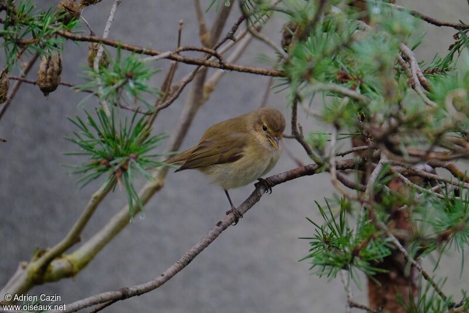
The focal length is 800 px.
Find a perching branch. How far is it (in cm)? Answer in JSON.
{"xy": [208, 237], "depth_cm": 68.5}
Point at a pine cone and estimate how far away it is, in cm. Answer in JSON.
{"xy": [50, 73], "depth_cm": 62.8}
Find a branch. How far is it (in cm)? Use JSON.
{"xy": [172, 56], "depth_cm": 56.2}
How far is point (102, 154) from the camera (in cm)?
53.6
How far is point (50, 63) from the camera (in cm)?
62.7
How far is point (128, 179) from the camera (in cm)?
53.3
